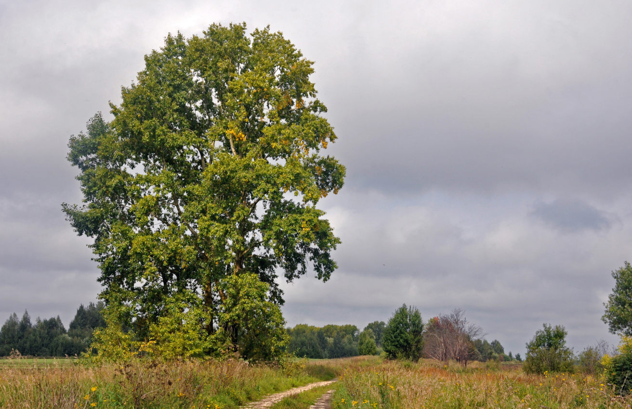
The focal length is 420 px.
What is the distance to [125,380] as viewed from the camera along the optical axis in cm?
838

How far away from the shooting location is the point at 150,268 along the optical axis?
2147cm

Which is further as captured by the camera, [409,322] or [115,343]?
[409,322]

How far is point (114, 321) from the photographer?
2253 cm

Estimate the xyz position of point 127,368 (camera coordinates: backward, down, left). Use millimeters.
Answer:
(-8891, 3495, 4007)

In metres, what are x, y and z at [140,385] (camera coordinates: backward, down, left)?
(-8.08, 3.50, 3.39)

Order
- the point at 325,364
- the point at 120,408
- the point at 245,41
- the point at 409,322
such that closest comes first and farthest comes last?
the point at 120,408 < the point at 245,41 < the point at 325,364 < the point at 409,322

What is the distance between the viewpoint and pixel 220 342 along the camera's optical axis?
72.4 feet

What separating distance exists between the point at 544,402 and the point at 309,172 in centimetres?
1623

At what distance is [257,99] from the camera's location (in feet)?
80.8

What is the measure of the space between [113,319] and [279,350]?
9052mm

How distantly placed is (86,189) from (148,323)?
8446 millimetres

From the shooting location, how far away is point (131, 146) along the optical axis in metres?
24.6

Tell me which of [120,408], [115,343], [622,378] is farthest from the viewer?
[115,343]

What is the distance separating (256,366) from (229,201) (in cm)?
866

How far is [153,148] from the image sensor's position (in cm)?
2505

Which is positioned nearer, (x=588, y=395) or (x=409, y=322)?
(x=588, y=395)

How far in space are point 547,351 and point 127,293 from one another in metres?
27.6

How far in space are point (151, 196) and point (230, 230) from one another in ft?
15.9

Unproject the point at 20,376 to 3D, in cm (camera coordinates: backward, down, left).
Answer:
(-755, 310, 532)

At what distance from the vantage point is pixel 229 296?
21391mm

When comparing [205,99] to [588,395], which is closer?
[588,395]

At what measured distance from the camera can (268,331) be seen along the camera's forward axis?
73.8 feet
